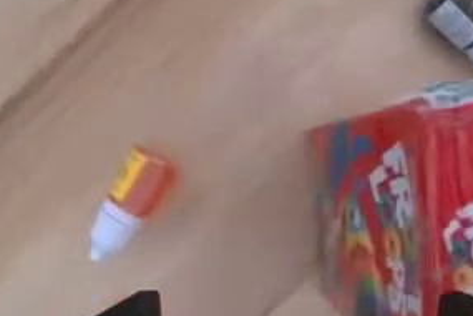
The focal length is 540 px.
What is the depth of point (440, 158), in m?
0.112
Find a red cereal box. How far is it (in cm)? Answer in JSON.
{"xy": [467, 256], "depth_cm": 11.5}
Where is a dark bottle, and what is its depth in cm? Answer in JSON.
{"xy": [470, 22], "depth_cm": 20.9}
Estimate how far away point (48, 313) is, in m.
0.227
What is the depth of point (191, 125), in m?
0.219
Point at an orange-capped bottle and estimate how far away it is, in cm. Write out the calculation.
Location: (131, 197)
Endpoints: (102, 258), (158, 154)
Span in the image = √((158 - 102)² + (258 - 154)²) = 118 px
Physical span ≈ 4.9 cm
Depth = focal length × physical span / span in the image = 540 × 4.9 / 118 = 22.4 cm
